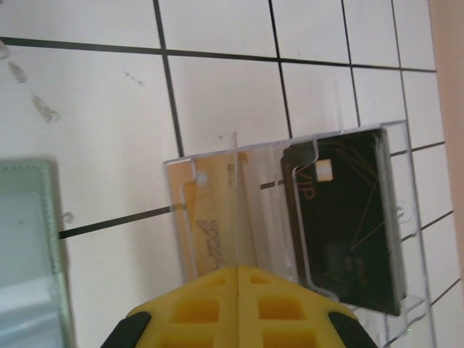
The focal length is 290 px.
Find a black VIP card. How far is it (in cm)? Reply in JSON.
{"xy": [338, 188], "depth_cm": 14.8}
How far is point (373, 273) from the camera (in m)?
0.143
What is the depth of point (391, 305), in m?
0.140
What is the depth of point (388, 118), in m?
0.324
